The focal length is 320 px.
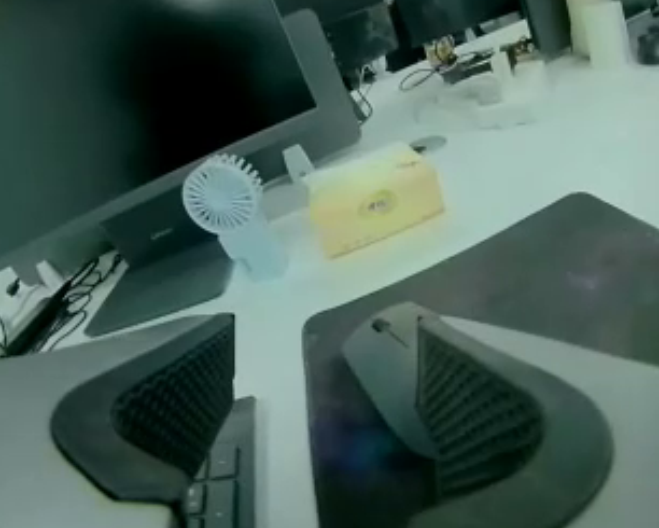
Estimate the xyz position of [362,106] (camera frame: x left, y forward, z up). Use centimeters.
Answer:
(-8.7, 74.0, 38.7)

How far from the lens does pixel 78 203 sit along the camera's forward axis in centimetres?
32.2

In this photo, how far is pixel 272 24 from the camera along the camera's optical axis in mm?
248

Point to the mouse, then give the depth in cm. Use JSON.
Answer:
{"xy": [384, 363], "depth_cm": 18.2}

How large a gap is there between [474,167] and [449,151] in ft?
0.207

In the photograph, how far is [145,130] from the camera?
0.943 ft

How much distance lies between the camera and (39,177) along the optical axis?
301 millimetres

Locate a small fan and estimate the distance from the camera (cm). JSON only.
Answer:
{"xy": [216, 199], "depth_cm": 28.1}

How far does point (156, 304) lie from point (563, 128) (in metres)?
0.523

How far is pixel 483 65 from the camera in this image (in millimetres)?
426

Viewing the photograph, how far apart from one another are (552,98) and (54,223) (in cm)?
69.9

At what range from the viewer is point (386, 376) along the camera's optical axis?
0.579ft

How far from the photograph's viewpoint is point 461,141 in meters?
0.399

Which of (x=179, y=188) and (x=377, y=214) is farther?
(x=179, y=188)

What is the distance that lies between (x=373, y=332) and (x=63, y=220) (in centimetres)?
38.0

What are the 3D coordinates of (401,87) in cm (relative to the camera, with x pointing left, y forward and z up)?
(-20.0, 76.6, 46.1)

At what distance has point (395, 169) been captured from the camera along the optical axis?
0.286 metres

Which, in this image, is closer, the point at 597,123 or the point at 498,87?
the point at 597,123

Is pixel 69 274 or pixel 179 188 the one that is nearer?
pixel 179 188
